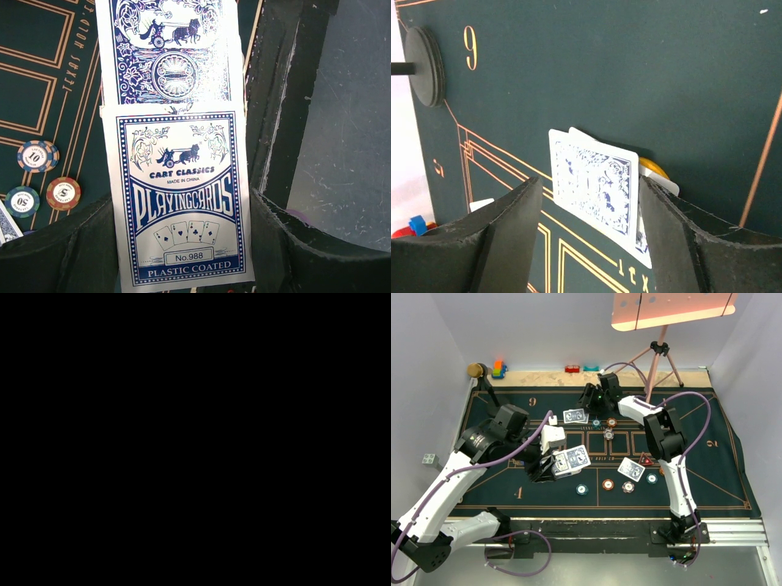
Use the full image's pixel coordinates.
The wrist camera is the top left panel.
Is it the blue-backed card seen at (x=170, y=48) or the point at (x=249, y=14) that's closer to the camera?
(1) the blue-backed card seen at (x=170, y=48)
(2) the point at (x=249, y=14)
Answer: (1) the blue-backed card seen at (x=170, y=48)
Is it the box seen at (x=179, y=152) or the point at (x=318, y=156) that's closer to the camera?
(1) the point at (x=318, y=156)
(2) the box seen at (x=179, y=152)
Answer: (2) the box seen at (x=179, y=152)
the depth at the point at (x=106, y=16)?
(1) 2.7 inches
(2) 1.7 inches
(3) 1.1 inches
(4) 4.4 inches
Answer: (4) 4.4 inches
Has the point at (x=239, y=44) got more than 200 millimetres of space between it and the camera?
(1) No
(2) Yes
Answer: (1) No
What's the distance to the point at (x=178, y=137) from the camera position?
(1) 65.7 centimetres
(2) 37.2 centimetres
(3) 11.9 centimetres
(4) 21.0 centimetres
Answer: (3) 11.9 centimetres
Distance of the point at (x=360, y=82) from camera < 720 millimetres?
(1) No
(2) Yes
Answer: (2) Yes
